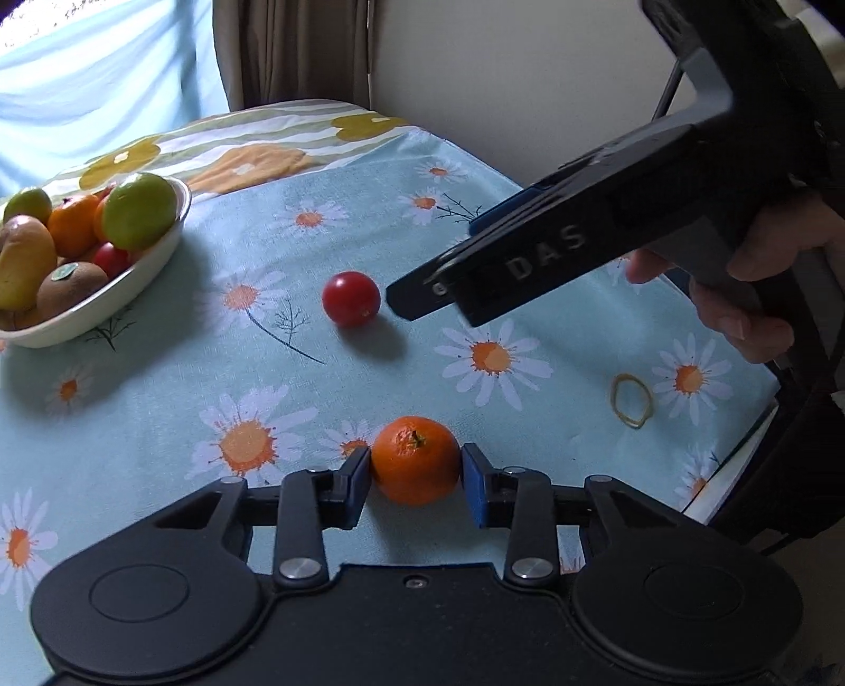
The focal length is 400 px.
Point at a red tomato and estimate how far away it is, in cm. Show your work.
Pixel: (351, 298)
Edges: (342, 272), (360, 326)
Size in pixels = sqrt((360 - 342)^2 + (326 - 272)^2) = 57 px
Real size ≈ 3.2 cm
Depth = focal length * real size / size in pixels = 400 * 3.2 / 57 = 22.5 cm
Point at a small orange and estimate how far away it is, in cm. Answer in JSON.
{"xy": [416, 460], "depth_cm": 13.5}
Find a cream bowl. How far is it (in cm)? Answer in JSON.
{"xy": [132, 280], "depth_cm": 19.2}
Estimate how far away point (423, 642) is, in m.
0.046
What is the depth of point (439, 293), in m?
0.141
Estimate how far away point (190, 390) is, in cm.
18.2
